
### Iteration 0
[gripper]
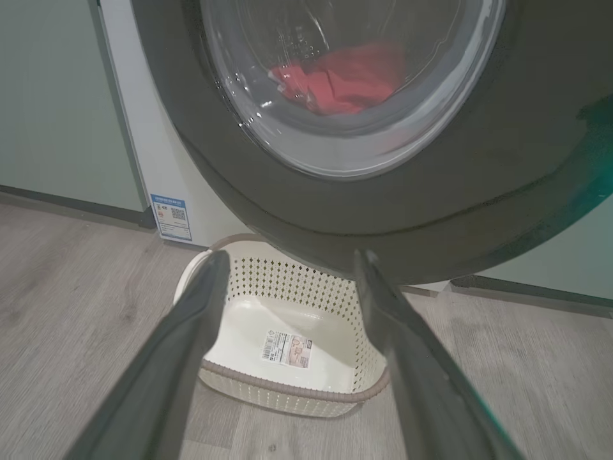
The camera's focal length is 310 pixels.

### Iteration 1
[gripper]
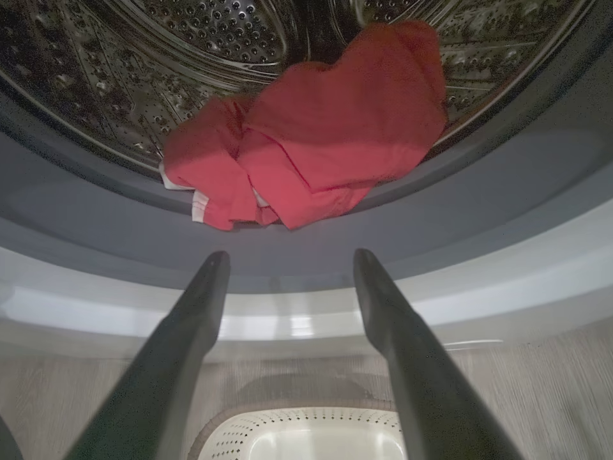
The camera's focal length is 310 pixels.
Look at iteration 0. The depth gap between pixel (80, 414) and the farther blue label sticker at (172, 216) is 0.191 meters.
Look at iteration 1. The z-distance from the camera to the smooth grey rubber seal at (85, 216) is 0.217 meters.
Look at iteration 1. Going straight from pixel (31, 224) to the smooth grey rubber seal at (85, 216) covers 0.032 meters.
